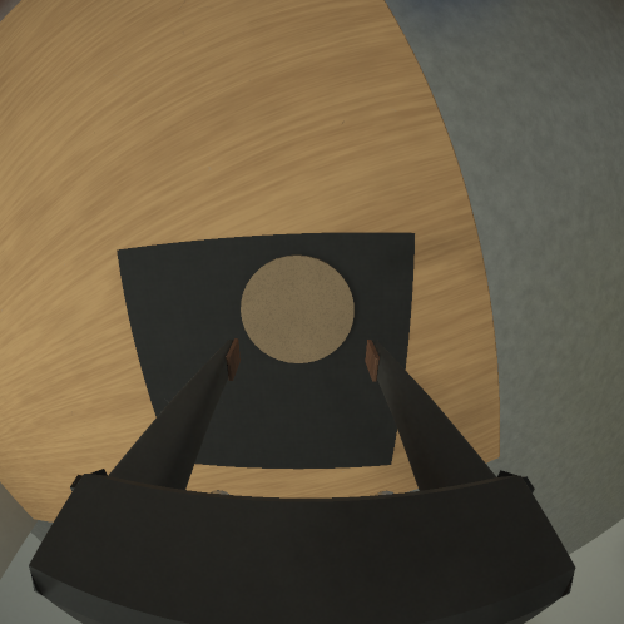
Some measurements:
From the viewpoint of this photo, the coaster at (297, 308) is 10.5 in away.
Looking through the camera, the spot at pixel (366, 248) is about 10.0 in away.
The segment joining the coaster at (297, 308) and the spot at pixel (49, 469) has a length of 20.8 in.
